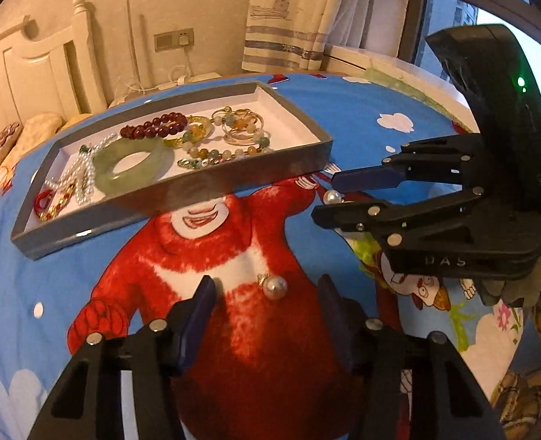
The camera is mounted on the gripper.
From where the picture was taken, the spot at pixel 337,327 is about 8.4 centimeters away.
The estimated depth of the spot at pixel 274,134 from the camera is 23.3 centimeters.
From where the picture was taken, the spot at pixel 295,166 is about 18.1 centimeters away.
